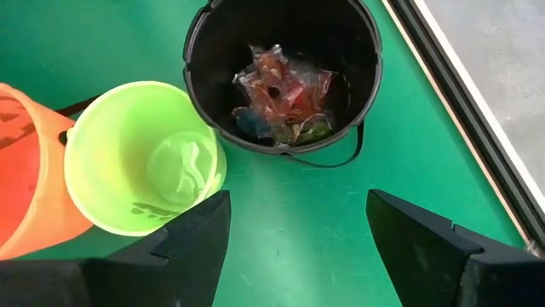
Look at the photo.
Question: What up/down adjustment of the end effector, in its own frame, centers it on the black bucket located at (324, 29)? Roughly is fine.
Answer: up by 8cm

Question: Distance from the end of the fingers to the orange bucket located at (43, 221), please. Roughly is fine.
Answer: 26cm

Question: Q: lateral offset of the green bucket located at (146, 162) from the end effector's fingertips. Roughly is fine.
Answer: left by 18cm

Question: if the hand moves 13cm straight ahead, does it still fall short of the black bucket located at (324, 29)
Answer: yes

Question: What advance is still needed to bring the fingertips level with the green bucket located at (146, 162)? Roughly is fine.
Answer: 24cm

